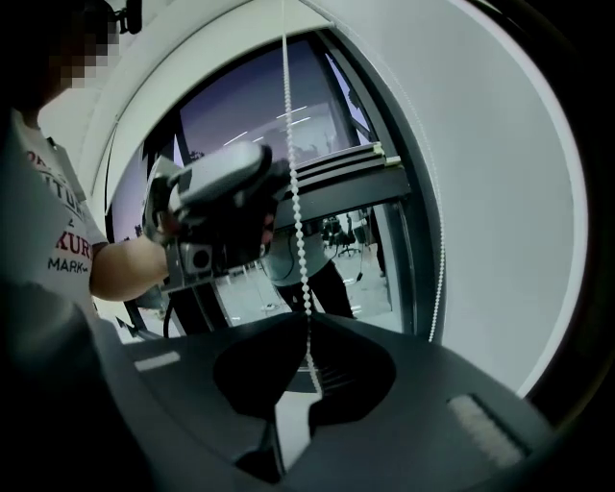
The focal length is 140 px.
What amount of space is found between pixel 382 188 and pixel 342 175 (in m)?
0.095

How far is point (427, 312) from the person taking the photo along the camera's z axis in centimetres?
31.7

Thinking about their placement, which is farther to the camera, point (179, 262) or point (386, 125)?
point (386, 125)

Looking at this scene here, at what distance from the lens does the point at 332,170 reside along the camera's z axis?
0.992ft

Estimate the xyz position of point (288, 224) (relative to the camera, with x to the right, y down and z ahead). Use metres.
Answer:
(-0.053, -0.045, 0.345)

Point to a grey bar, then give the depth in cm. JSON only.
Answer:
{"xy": [341, 171], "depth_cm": 29.3}

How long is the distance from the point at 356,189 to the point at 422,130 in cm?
18.5

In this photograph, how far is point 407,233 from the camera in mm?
359

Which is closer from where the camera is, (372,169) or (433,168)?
(433,168)

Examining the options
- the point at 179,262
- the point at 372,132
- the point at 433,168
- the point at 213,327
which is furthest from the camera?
the point at 213,327

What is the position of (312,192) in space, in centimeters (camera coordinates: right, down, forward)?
(0.5, -11.5, 32.3)

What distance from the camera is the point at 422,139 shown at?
0.210 m

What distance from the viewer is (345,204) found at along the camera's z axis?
0.315m

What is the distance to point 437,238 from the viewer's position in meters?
0.244

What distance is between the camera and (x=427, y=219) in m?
0.251

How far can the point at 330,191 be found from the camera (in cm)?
31.6

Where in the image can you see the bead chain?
(295,197)

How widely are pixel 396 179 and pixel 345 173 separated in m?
0.119

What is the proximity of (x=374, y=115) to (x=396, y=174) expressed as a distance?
0.149 m
